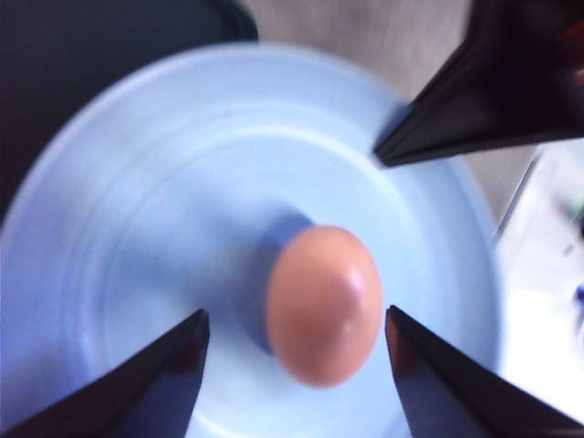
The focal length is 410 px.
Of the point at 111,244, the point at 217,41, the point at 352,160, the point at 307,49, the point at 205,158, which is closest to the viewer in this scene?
the point at 111,244

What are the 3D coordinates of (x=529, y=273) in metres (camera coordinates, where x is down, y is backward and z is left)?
(0.043, -0.329, -0.178)

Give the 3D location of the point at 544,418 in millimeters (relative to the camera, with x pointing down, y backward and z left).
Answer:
(34, -71, -41)

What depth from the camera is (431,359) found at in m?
0.093

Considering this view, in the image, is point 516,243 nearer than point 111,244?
No

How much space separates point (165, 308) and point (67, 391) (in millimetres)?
44

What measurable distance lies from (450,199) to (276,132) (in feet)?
0.304

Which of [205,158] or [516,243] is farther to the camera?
[516,243]

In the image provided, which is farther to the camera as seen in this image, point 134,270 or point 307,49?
point 307,49

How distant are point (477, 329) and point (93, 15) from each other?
287 millimetres

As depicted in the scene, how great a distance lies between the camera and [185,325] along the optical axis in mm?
113

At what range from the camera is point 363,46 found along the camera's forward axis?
1.109 ft

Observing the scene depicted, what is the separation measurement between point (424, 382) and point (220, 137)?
137 mm

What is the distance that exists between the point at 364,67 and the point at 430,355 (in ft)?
0.929

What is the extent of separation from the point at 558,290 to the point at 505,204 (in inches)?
3.10

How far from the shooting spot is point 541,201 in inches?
14.05

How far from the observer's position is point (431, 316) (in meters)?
0.208

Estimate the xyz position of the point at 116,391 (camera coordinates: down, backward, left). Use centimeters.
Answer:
(3.3, -8.0, 3.6)

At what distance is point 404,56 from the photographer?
351mm

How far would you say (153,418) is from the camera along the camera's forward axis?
86mm

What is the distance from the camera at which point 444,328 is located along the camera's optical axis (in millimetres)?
204

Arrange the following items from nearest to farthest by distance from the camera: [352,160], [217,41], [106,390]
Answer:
[106,390], [352,160], [217,41]

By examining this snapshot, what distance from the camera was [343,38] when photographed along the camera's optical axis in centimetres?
33.2
